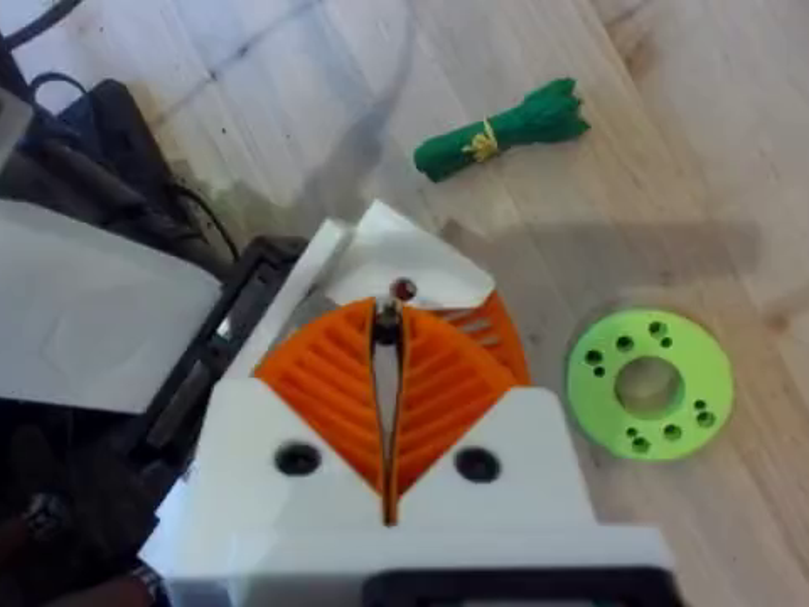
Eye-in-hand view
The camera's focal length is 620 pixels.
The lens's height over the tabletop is 401 mm.
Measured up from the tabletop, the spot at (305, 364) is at 273 mm.
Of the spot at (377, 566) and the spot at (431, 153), the spot at (377, 566) is higher.
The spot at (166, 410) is 203 mm above the tabletop.
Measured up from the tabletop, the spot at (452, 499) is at 303 mm.
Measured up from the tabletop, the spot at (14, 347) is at 254 mm.
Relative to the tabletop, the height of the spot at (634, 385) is 0 mm.
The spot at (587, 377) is 19 mm above the tabletop.
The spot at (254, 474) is 305 mm above the tabletop.
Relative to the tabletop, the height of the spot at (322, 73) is 0 mm.
